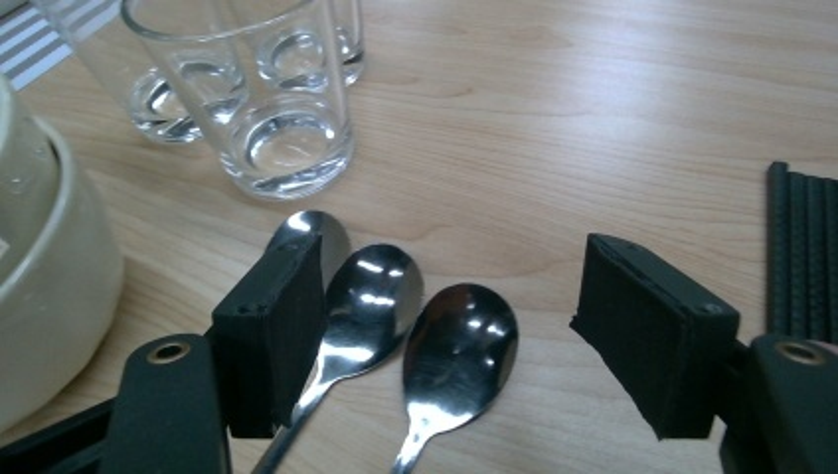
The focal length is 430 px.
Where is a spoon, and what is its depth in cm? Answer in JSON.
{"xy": [461, 350], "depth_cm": 13.8}
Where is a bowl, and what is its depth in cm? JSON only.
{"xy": [62, 285], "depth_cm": 12.3}
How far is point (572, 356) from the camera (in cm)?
15.4
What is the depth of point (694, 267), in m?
0.172
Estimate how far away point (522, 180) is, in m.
0.203
